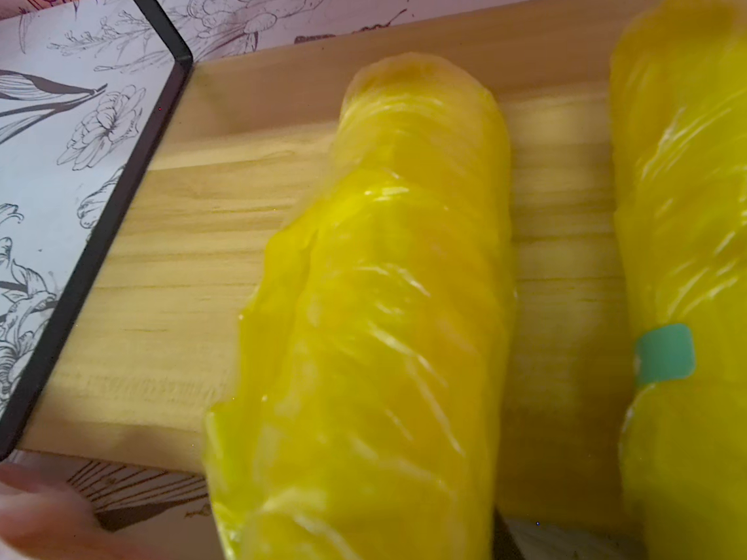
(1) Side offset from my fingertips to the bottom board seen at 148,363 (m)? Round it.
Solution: left 0.09
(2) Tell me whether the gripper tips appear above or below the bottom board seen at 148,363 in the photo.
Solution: below
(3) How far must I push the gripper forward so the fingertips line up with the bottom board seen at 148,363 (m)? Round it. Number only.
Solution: 0.06
